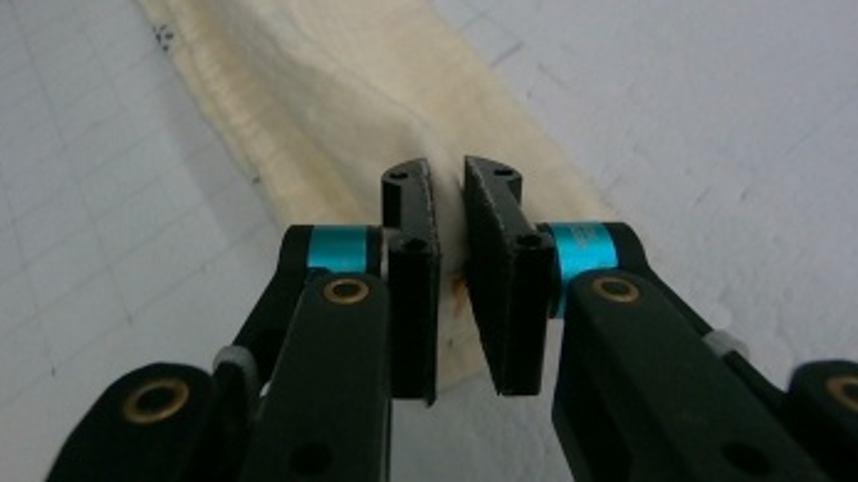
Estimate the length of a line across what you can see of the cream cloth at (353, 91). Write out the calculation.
Physical size: about 7.7 cm
Opposite edges: (261, 178), (436, 15)
Size in pixels = sqrt((436 - 261)^2 + (178 - 15)^2) = 239 px
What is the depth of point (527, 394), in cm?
8.1
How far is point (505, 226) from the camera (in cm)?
8.0
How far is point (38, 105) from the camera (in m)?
0.205
